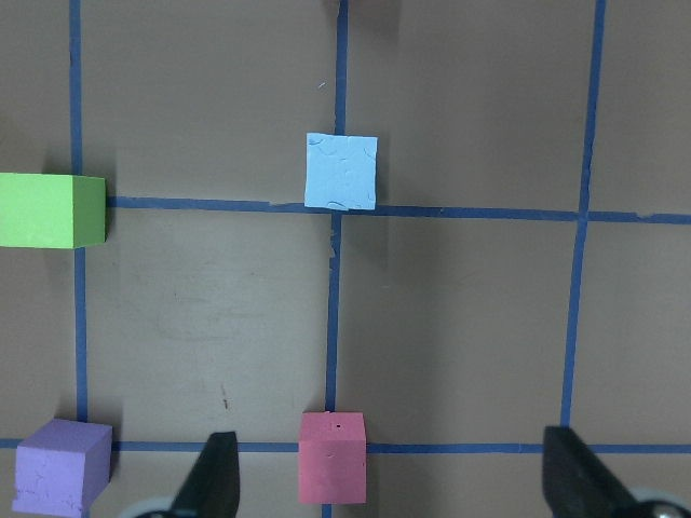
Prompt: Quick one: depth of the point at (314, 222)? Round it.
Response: Roughly 48 cm.

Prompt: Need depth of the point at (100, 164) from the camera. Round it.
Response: Roughly 47 cm.

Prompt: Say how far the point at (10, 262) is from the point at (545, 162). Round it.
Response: Roughly 52 cm.

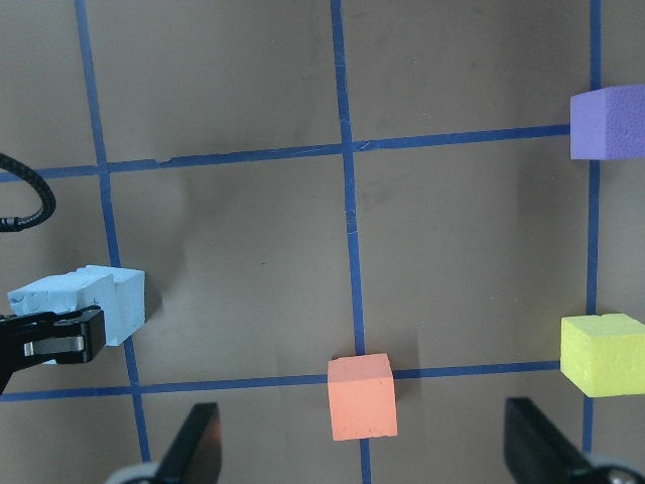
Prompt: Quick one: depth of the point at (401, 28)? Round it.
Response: Roughly 44 cm.

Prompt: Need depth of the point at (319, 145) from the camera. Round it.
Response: Roughly 46 cm.

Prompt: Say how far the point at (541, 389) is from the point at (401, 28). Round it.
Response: Roughly 39 cm.

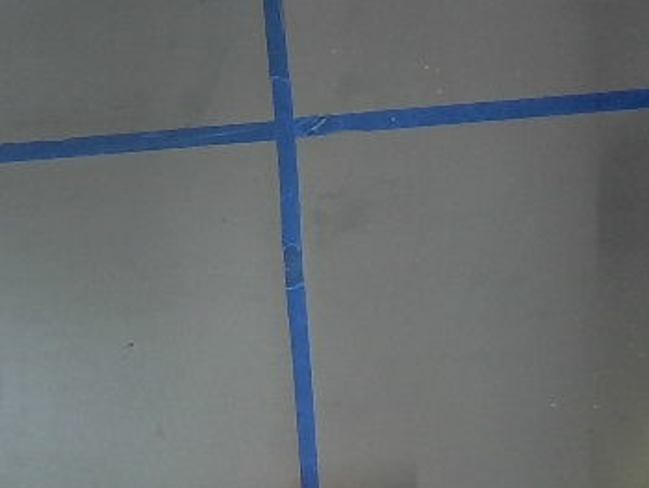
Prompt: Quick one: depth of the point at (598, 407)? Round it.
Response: Roughly 49 cm.

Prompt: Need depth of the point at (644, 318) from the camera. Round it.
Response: Roughly 48 cm.

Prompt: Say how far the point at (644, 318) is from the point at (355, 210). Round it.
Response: Roughly 17 cm.

